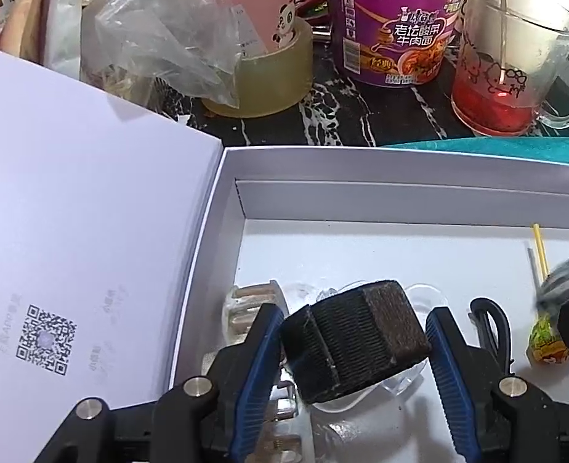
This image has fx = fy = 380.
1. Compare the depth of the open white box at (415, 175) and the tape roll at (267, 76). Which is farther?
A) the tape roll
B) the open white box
A
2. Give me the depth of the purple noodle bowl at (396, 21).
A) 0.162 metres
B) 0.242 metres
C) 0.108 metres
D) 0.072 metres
B
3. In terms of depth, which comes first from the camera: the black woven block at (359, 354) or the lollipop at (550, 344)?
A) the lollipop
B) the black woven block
B
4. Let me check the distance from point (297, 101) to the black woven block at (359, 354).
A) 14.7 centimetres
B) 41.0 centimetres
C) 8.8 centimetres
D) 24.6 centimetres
D
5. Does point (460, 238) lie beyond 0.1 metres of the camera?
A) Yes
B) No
A
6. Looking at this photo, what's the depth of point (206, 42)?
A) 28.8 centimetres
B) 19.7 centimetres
B
